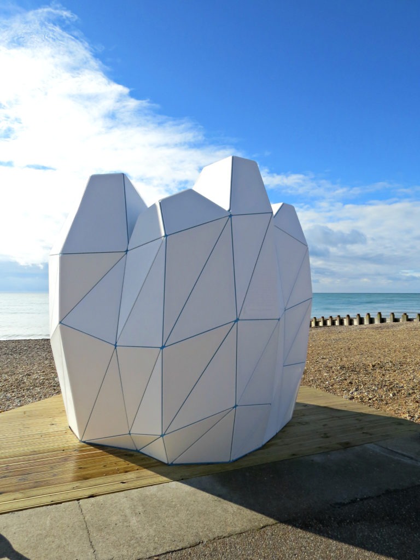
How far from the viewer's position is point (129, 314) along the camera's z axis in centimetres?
616

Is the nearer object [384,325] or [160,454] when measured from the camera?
[160,454]

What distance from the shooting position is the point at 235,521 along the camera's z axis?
15.0ft

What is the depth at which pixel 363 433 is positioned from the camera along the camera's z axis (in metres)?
7.32

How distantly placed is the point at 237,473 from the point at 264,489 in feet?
1.79

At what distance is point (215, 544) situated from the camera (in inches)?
164

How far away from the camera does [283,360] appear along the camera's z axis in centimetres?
702

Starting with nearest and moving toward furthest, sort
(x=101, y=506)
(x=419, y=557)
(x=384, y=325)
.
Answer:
1. (x=419, y=557)
2. (x=101, y=506)
3. (x=384, y=325)

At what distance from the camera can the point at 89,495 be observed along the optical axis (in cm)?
516

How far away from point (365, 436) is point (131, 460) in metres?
4.09

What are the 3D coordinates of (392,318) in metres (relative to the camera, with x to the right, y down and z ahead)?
(15.35, 3.20, 34.09)

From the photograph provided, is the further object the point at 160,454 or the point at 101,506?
the point at 160,454

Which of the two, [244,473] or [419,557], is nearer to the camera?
[419,557]

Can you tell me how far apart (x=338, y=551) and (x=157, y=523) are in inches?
76.7

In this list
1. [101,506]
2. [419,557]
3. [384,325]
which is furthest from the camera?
[384,325]

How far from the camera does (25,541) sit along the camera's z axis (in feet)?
13.9

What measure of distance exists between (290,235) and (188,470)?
14.8 feet

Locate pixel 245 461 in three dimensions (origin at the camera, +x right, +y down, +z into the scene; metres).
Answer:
(0.54, 2.76, 6.14)

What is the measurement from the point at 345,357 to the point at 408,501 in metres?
11.4

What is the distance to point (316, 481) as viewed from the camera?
5.52m

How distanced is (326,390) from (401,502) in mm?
6142

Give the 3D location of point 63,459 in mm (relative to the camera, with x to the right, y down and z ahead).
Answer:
(-2268, 2766, 6258)

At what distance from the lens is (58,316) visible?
21.6 feet
